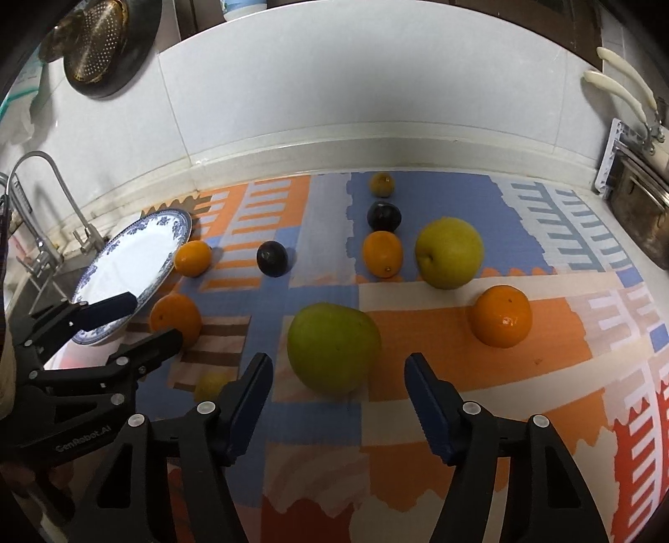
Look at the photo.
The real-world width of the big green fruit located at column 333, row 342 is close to 44 mm.
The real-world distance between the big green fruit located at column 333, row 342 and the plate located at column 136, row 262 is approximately 281 mm.
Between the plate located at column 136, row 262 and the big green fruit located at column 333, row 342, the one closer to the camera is the big green fruit.
